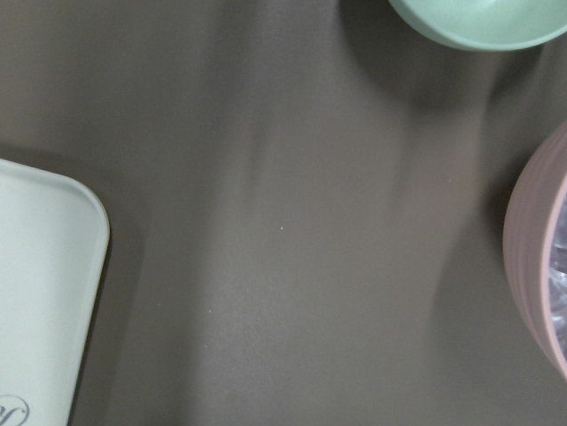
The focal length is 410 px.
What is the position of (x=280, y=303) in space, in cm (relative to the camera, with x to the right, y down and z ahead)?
(-0.2, 6.3, 28.5)

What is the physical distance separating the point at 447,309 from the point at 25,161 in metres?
0.300

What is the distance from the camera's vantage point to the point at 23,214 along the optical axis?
27.0cm

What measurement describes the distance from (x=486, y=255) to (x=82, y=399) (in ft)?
0.978

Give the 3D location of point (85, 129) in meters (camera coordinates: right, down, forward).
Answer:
(-0.127, -0.054, 0.265)

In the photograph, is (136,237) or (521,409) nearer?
(136,237)

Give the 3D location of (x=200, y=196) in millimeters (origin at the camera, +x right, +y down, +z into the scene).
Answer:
(-55, -11, 273)

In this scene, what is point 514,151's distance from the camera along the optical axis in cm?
27.6

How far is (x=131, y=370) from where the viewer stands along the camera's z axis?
0.945ft

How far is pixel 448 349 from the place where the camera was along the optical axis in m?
0.294

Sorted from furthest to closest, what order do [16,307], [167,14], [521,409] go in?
[521,409]
[16,307]
[167,14]

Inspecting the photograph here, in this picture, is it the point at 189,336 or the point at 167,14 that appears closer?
the point at 167,14

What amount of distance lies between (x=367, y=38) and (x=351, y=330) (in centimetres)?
19.5

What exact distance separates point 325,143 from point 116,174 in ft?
0.450

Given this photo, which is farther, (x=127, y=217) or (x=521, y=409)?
(x=521, y=409)

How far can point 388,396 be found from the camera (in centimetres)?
29.7

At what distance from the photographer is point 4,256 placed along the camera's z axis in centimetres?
27.3

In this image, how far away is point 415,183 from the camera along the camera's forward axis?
27.7 centimetres

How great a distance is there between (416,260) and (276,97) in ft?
0.476

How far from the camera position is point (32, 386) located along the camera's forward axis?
11.28 inches

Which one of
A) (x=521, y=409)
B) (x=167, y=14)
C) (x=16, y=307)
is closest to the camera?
(x=167, y=14)

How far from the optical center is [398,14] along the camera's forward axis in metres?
0.262

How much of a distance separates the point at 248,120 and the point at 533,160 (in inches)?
6.60
